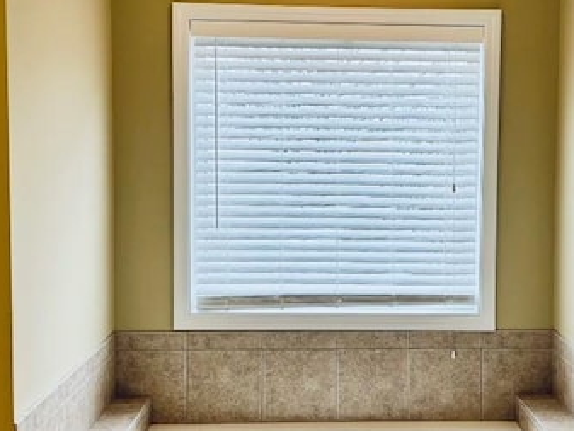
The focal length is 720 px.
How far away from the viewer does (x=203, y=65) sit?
254 centimetres

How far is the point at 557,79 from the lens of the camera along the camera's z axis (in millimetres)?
2450

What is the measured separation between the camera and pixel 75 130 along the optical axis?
85.5 inches

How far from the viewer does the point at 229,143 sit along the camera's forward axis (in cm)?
257

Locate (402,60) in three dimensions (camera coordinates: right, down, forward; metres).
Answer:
(0.41, -0.55, 2.50)

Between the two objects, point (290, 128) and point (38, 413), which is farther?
point (290, 128)

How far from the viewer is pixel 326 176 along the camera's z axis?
101 inches

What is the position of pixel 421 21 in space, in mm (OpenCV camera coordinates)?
(468, -676, 2457)

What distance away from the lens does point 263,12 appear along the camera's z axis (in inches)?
97.7

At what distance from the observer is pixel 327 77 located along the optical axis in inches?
99.2

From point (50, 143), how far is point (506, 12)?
1.56 m

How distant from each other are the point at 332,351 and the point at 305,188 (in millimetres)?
589

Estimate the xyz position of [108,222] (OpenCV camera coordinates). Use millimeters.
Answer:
(-599, 21, 2519)

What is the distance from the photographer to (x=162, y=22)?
2.52 metres

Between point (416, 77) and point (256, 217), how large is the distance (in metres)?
0.75

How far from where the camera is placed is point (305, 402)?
8.52 ft

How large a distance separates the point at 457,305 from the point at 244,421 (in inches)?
33.9

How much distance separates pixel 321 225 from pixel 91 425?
0.98m

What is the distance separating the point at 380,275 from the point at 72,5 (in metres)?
1.34

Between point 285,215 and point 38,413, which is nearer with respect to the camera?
point 38,413

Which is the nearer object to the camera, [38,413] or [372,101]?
[38,413]
